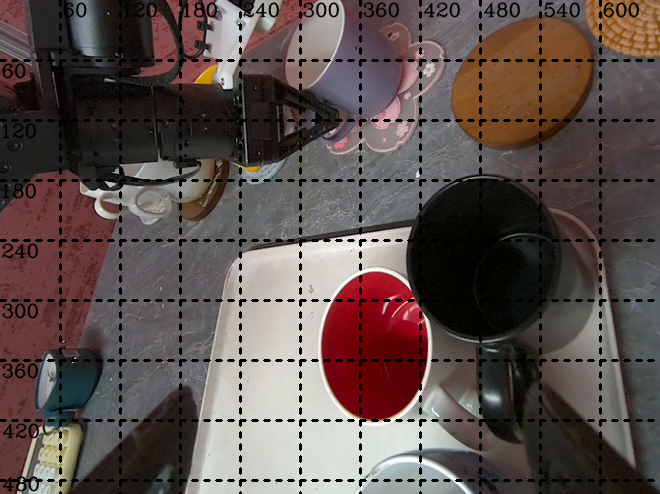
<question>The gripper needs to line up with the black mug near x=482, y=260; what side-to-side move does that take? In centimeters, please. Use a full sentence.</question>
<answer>Relative to the jaws, the side-to-side position of the black mug near x=482, y=260 is 9.2 cm right.</answer>
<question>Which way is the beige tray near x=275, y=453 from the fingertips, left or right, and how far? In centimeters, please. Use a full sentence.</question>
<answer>Seen from the wrist camera, the beige tray near x=275, y=453 is offset from the fingertips by 7.2 cm left.</answer>
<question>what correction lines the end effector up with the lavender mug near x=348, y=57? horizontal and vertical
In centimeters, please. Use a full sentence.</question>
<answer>In the plane perpendicular to the gripper's axis, the tool must move to align with the lavender mug near x=348, y=57 by 0.8 cm left and 3.4 cm up.</answer>
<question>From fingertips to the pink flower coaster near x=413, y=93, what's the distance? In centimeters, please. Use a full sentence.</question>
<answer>The distance separating the pink flower coaster near x=413, y=93 from the fingertips is 33.9 cm.</answer>
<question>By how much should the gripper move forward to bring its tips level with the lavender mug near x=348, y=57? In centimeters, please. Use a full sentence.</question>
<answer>The gripper's remaining advance to be level with the lavender mug near x=348, y=57 is 28.9 cm.</answer>
